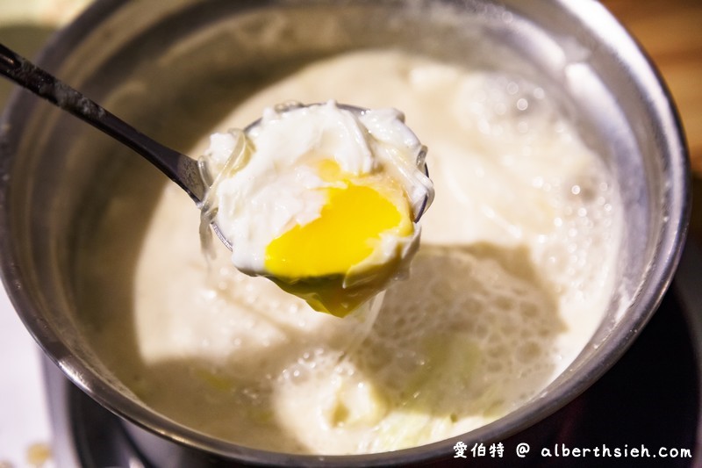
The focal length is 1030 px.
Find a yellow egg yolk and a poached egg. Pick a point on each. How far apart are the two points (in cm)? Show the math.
Yellow egg yolk: pixel (340, 246), depth: about 31.1 cm
Poached egg: pixel (320, 199), depth: about 31.6 cm
Offset in the image plane: about 1.6 cm
Depth offset = 31.6 - 31.1 = 0.5 cm
Distance = sqrt(offset in the image plane^2 + depth offset^2) = sqrt(1.6^2 + 0.5^2) = 1.7 cm
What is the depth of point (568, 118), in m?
0.41
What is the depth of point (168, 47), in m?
0.41
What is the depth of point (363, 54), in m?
0.44
